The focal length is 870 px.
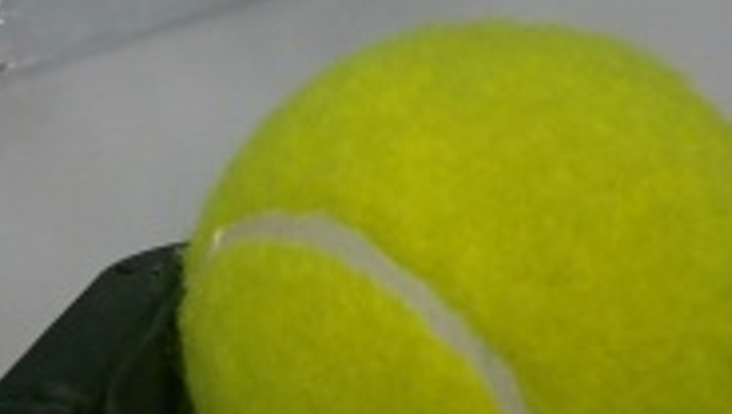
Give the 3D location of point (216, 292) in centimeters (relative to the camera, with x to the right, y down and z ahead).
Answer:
(-1.3, 0.7, 7.5)

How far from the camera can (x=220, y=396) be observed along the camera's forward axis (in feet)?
0.246

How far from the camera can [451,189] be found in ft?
0.221

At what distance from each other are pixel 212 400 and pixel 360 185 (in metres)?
0.024

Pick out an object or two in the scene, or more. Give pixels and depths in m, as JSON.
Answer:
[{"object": "yellow tennis ball", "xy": [495, 352], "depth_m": 0.063}]

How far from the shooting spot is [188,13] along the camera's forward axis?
0.222 m

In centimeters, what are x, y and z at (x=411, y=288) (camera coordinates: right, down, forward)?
(0.4, 0.6, 6.5)

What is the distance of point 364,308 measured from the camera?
6.6cm

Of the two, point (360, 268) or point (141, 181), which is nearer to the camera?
point (360, 268)

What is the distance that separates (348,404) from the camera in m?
0.067

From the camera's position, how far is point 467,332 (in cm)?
6.4

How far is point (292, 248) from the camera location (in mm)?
70

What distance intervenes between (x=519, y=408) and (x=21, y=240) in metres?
0.160

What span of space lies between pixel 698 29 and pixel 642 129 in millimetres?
175

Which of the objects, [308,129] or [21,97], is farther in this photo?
[21,97]

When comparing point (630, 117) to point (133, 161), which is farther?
point (133, 161)

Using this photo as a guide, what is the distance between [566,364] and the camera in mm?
63
